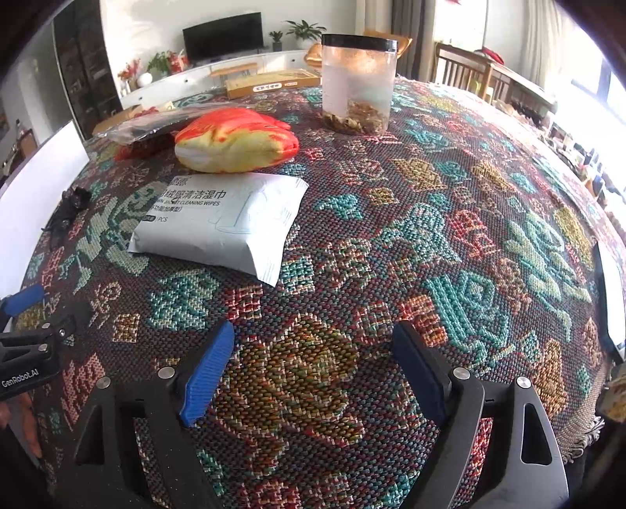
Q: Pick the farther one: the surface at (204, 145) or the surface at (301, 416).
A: surface at (204, 145)
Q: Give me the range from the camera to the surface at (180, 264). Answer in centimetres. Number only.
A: 14.7
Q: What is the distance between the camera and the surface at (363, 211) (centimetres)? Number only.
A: 16.9
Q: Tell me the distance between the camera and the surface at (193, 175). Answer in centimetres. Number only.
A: 16.7
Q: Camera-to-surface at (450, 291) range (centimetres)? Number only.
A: 12.8
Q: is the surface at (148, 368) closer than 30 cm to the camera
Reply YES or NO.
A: YES.
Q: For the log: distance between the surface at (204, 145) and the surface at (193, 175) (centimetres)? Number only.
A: 3.3
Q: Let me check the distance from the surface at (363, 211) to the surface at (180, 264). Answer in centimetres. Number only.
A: 13.3
